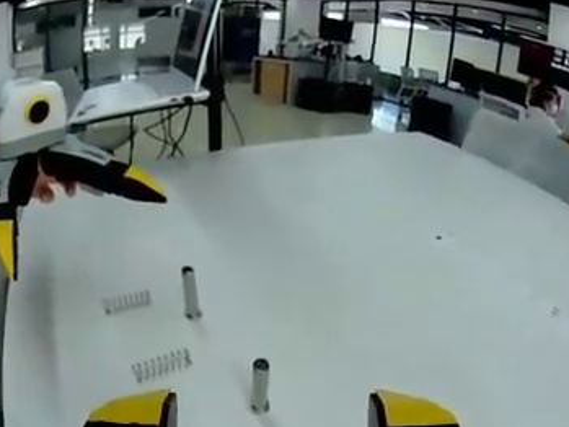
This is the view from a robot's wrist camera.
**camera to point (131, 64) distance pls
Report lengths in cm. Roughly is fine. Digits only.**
465

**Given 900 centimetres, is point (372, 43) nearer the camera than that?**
yes

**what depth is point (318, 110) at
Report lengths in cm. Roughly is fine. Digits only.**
510

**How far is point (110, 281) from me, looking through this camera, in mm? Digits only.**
358

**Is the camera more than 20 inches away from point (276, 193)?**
yes

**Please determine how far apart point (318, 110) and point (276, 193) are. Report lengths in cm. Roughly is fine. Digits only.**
479

